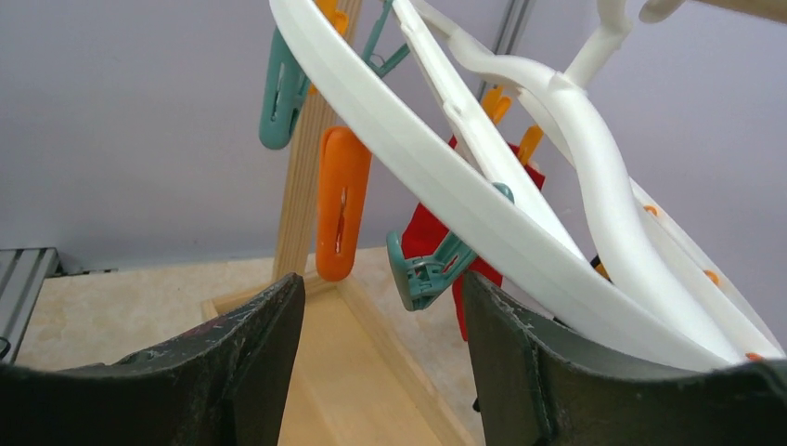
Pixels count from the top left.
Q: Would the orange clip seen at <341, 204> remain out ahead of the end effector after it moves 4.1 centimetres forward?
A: no
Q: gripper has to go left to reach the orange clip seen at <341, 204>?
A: yes
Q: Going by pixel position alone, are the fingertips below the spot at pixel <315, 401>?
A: no
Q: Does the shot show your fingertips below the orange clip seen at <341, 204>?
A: yes
